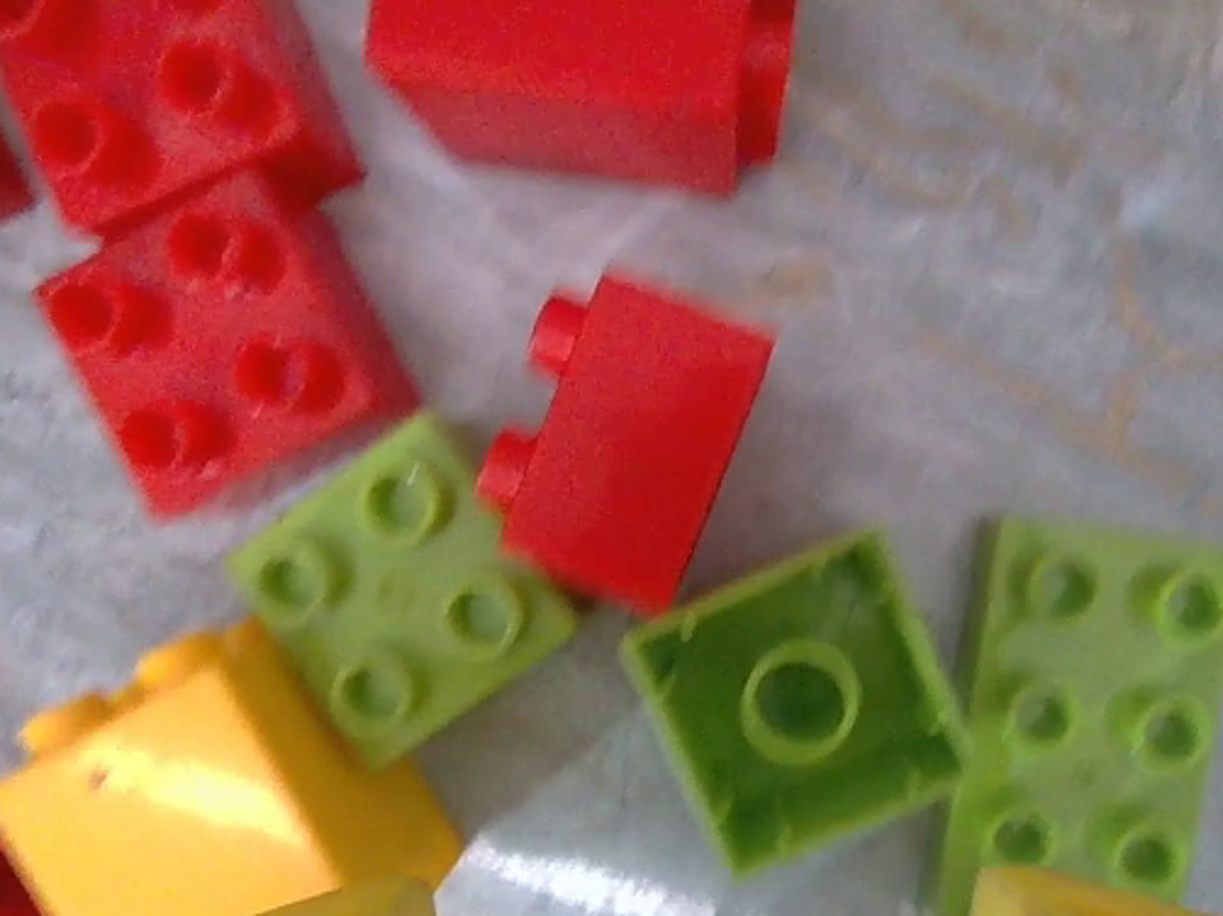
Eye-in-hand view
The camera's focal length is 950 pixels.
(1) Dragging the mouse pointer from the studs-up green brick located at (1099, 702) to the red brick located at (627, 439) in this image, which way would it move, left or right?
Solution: left
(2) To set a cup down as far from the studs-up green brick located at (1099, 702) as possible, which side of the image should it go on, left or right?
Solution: left
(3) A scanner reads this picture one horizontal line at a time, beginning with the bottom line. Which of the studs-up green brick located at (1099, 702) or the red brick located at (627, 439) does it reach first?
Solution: the studs-up green brick
